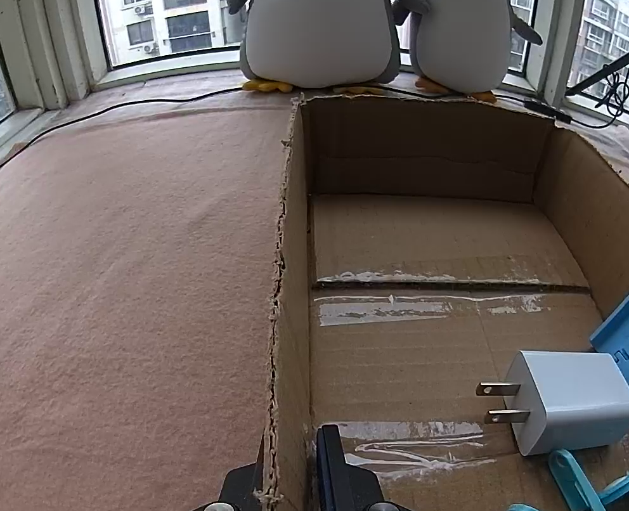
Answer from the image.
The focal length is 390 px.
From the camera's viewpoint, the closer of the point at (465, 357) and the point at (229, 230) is the point at (465, 357).
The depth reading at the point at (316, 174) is 23.0 centimetres.
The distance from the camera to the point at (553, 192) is 21.8 centimetres.
